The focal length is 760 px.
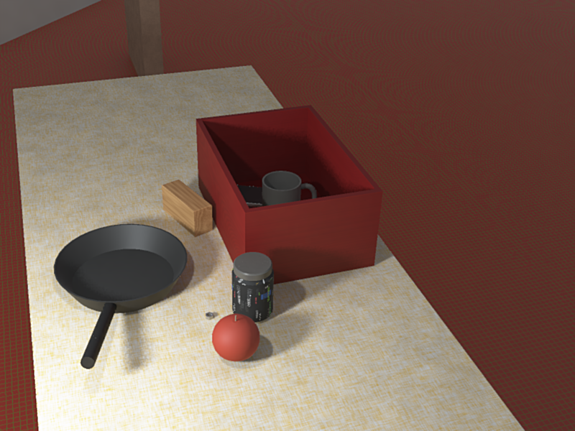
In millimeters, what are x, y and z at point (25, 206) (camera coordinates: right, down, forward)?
(-557, -19, 1610)

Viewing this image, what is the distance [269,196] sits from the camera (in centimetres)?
150.3

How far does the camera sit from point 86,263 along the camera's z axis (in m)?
1.444

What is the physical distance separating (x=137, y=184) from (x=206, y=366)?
0.603 metres

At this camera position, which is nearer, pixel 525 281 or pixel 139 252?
pixel 139 252

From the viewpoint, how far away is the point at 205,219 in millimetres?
1527

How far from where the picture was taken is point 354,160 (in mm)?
1470

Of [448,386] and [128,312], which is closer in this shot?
[448,386]

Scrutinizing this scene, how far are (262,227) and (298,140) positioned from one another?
421mm

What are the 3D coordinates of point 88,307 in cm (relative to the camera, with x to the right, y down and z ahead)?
(-35.1, 16.1, 133.4)

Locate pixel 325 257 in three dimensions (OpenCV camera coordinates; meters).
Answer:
(0.072, 0.079, 1.418)

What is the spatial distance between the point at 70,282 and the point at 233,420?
44.4cm

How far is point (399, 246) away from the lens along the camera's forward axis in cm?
295.2

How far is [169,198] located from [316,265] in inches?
14.13

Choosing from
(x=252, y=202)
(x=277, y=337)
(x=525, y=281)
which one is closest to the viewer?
(x=277, y=337)

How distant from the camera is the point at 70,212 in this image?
1.597 m

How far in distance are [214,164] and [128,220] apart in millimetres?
235

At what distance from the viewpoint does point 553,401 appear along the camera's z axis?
2292 millimetres

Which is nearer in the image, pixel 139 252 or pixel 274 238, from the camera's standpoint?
pixel 274 238

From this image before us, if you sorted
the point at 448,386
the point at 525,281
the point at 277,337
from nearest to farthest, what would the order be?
the point at 448,386
the point at 277,337
the point at 525,281

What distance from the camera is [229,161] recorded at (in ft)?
5.492

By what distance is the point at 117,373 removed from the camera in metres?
1.210

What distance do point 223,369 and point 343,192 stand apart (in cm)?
48.3
